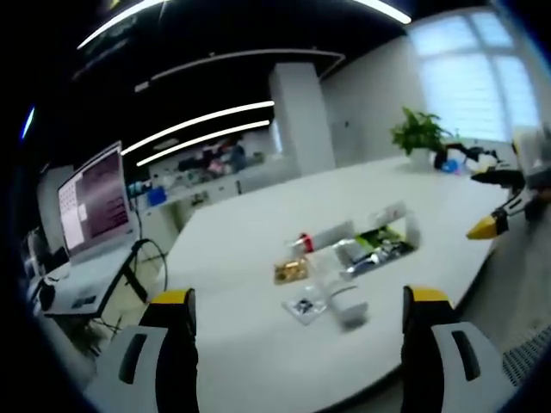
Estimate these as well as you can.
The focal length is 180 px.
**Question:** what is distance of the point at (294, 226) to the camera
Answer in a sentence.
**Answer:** The point at (294, 226) sits about 524 millimeters away.

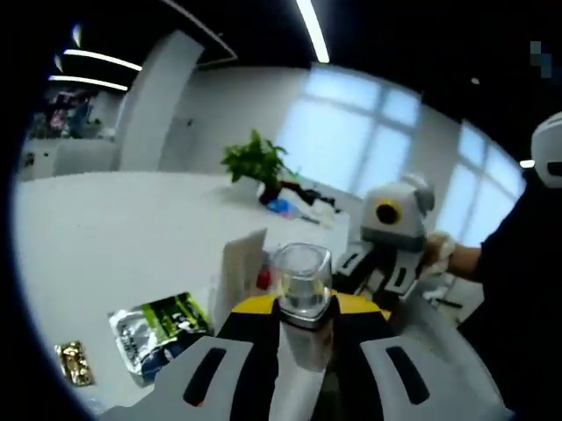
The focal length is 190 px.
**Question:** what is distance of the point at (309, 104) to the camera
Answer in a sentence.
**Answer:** The point at (309, 104) sits about 2124 millimeters away.

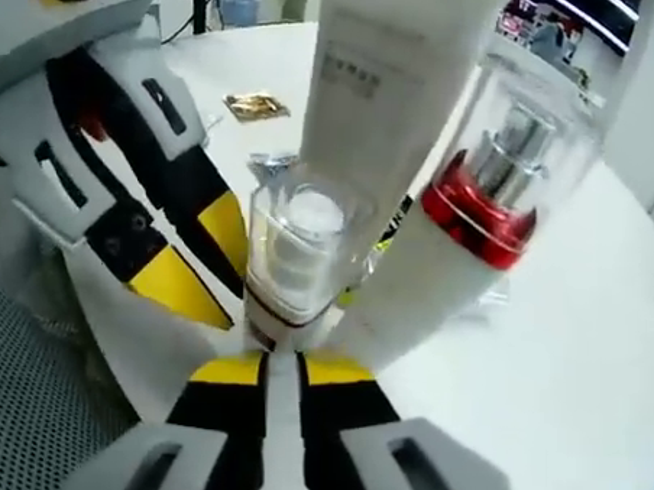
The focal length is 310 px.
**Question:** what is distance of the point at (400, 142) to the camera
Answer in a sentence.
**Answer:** The point at (400, 142) sits about 86 millimeters away.

